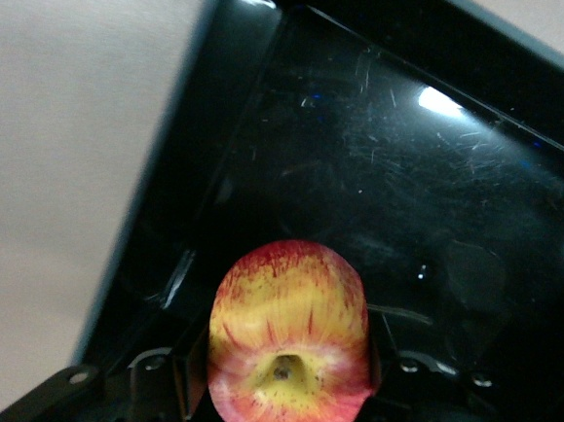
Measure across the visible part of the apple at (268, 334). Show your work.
Real span ≈ 5.7 cm
Endpoints: (208, 334), (368, 334)
Span in the image = 368 - 208 = 160 px
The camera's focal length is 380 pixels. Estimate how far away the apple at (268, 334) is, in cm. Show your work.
Depth = focal length × real span / span in the image = 380 × 5.7 / 160 = 13.5 cm
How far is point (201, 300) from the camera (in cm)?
26.2
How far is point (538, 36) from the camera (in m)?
0.209
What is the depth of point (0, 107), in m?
0.227
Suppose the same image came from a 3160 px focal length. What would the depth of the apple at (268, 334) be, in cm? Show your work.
Depth = focal length × real span / span in the image = 3160 × 5.7 / 160 = 112.6 cm
